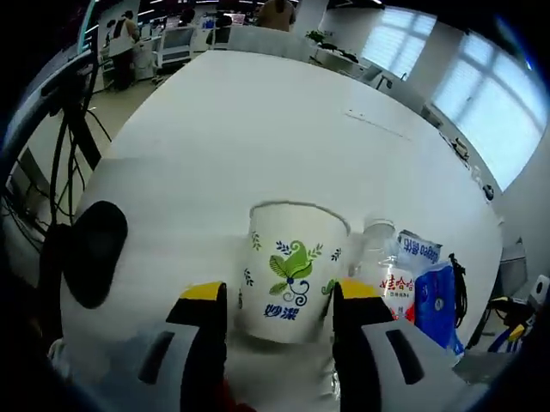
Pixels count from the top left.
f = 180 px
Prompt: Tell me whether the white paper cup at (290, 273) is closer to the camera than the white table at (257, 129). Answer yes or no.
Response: yes

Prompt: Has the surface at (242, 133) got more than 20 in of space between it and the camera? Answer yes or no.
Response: no

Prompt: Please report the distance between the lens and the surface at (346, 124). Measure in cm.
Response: 34.1 cm or so.

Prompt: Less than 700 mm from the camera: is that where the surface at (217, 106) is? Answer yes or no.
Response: yes

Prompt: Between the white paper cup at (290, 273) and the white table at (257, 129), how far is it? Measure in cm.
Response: Roughly 22.0 cm.

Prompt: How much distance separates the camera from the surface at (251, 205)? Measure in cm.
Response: That's 17.4 cm.

